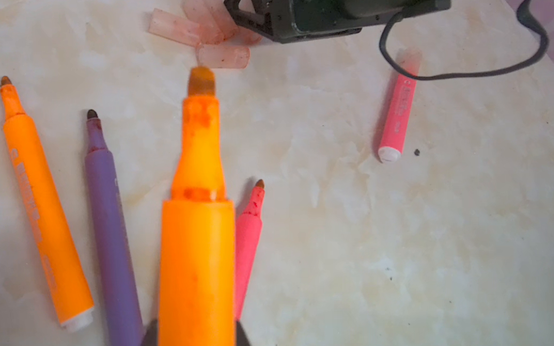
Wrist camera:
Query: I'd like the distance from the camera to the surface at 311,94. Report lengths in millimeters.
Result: 292 mm
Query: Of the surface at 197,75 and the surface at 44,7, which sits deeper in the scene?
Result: the surface at 44,7
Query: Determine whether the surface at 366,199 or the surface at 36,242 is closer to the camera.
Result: the surface at 36,242
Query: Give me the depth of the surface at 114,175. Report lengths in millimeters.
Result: 172 mm
